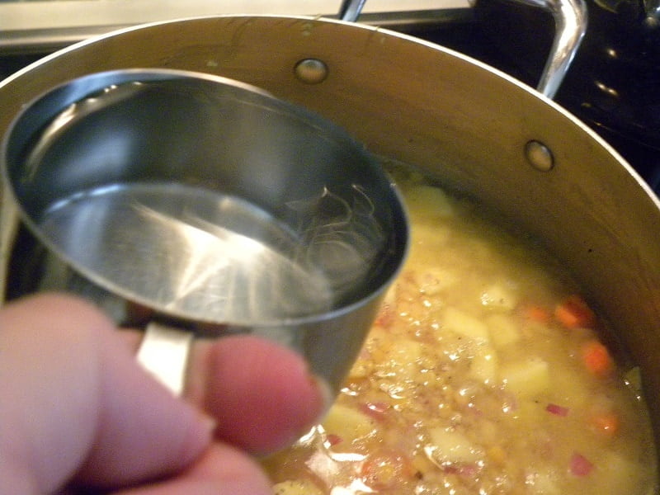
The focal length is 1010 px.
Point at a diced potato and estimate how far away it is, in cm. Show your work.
Pixel: (451, 447)
Endpoints: (429, 440), (483, 455)
Size in the image = sqrt((483 - 429)**2 + (455 - 440)**2) = 56 px
Real size ~ 1.6 cm
Depth = focal length * real size / size in the image = 1010 * 1.6 / 56 = 28.9 cm
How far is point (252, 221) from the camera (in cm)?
29.0
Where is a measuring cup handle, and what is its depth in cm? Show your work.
Pixel: (166, 355)
Endpoints: (155, 322), (178, 395)
Size in the image = sqrt((178 - 155)**2 + (395 - 322)**2) = 77 px
Real size ~ 1.6 cm
Depth = focal length * real size / size in the image = 1010 * 1.6 / 77 = 21.0 cm
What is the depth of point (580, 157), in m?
0.315
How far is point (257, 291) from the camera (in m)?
0.262
